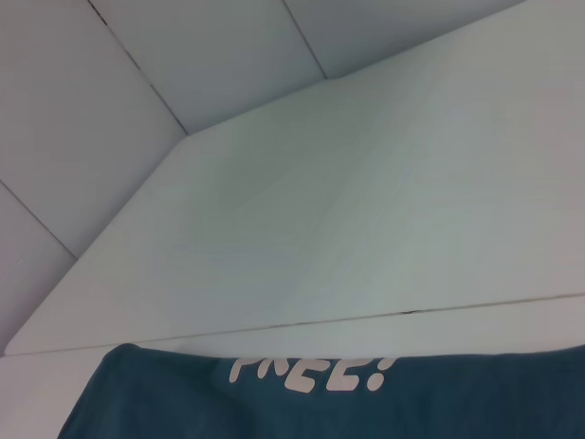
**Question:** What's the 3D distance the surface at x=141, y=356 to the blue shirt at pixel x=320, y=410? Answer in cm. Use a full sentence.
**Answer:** The estimated distance from the blue shirt at pixel x=320, y=410 to the surface at x=141, y=356 is 27.2 centimetres.

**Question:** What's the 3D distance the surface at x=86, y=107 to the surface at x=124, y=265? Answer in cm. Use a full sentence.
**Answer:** The estimated distance from the surface at x=124, y=265 to the surface at x=86, y=107 is 38.6 centimetres.

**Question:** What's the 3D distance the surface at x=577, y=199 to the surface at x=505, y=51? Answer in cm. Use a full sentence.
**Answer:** The estimated distance from the surface at x=505, y=51 to the surface at x=577, y=199 is 34.3 centimetres.

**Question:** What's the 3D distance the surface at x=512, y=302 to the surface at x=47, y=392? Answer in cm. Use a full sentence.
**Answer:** The estimated distance from the surface at x=47, y=392 to the surface at x=512, y=302 is 56.5 centimetres.

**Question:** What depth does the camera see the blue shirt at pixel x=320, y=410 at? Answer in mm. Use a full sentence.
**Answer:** The blue shirt at pixel x=320, y=410 sits 437 millimetres from the camera.

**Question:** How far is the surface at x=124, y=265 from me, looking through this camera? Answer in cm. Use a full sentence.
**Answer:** The range from the camera to the surface at x=124, y=265 is 89.7 centimetres.

